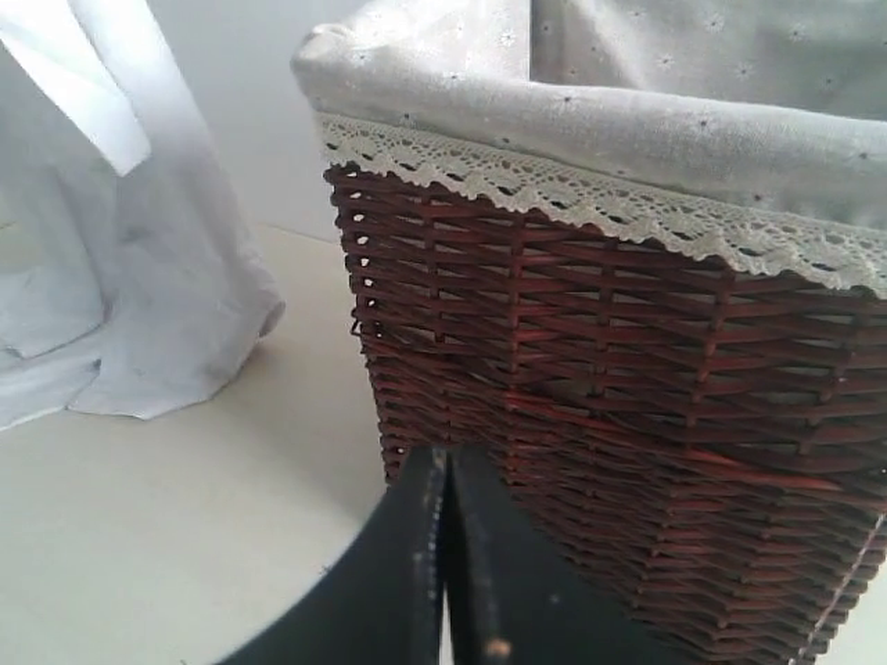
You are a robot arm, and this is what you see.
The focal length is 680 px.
the cloth at pixel (731, 117) separation from fingertips: 167 mm
the basket at pixel (679, 412) left/right of gripper: right
the basket at pixel (679, 412) along-axis offset from the gripper tips: 156 mm
